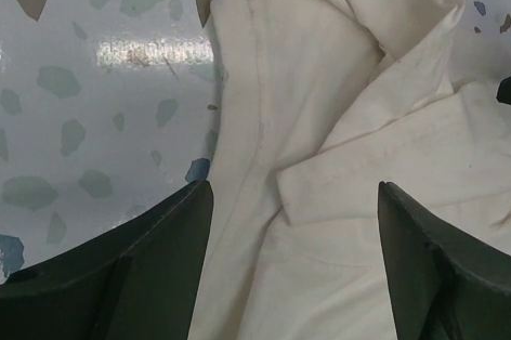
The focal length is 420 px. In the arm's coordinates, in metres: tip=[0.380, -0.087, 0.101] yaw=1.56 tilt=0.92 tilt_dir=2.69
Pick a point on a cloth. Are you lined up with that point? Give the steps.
Cloth: at (296, 293)
Where the gripper would land if it went straight down: (216, 159)
Gap right in the image ≈ 0.048 m
Gap up in the image ≈ -0.084 m
Image right, in the arm's axes = (cos(yaw), sin(yaw)) = (cos(1.56), sin(1.56)) = (0.011, 1.000)
Image up, in the arm's axes = (-sin(yaw), cos(yaw)) = (-1.000, 0.011)
Move = gap right * image right + gap up * image up = 0.048 * (0.011, 1.000) + (-0.084) * (-1.000, 0.011) = (0.085, 0.047) m
Goal = tip + move = (0.380, -0.087) + (0.085, 0.047) = (0.465, -0.040) m
Distance to move = sqrt(0.085^2 + 0.047^2) = 0.097 m
Lined up (within 0.02 m)? 0.097 >= 0.02, so no
